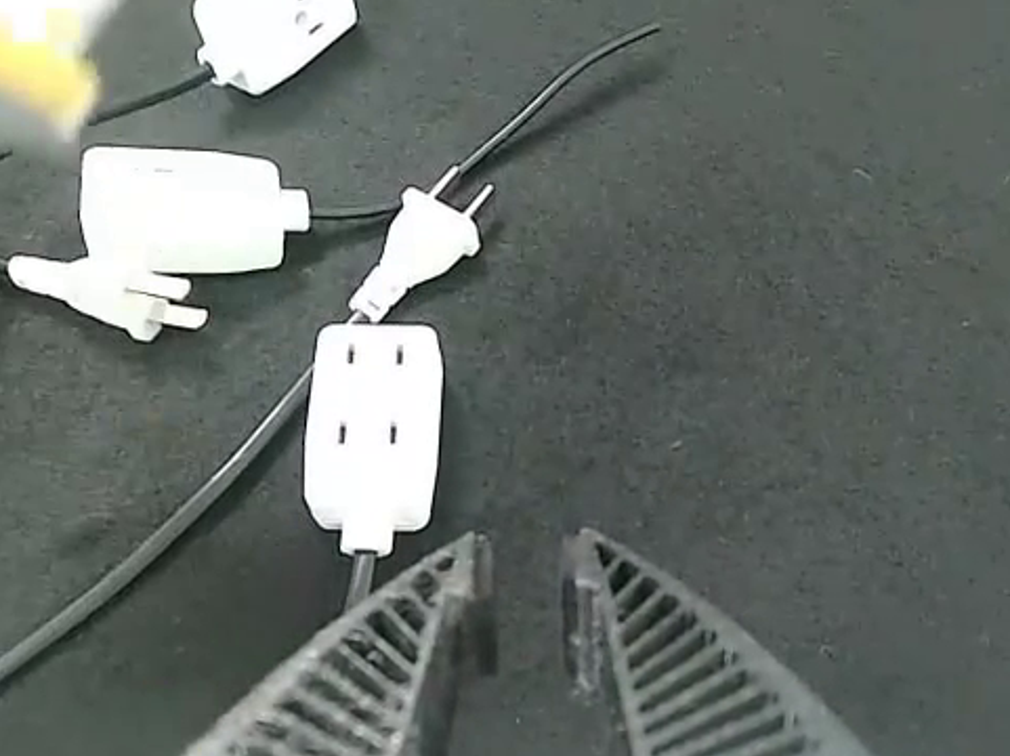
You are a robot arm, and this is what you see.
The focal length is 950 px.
**Give me the width of the white adapter located at 370,439, please.**
~3.0 centimeters.

**Could you tell me how long the white adapter located at 370,439 is in the real world?**
~5.5 centimeters.

